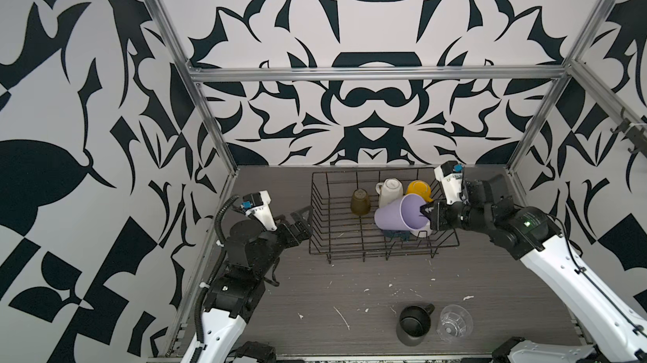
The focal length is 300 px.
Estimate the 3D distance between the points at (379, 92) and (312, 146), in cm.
35.3
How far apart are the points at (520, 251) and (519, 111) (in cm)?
79.3
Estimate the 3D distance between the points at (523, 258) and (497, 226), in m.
0.064
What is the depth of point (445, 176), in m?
0.634
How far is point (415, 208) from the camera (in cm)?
72.8
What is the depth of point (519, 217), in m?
0.491
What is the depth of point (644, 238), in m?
0.689
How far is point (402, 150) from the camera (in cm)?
122.6
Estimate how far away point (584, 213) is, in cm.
88.4
